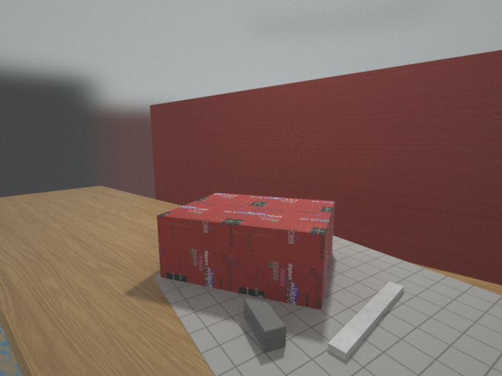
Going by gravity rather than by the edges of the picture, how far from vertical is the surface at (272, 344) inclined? 0 deg.
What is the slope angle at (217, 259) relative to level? 90 deg.
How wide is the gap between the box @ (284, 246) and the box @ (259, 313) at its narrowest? 32mm.
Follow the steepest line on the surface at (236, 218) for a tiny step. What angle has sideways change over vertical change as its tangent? 90 deg.
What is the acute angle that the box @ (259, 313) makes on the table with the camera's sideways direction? 69 deg.
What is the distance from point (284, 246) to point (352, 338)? 126mm.
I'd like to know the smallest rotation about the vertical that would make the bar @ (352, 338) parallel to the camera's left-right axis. 45 deg.
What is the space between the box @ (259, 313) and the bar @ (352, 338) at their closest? 44mm.
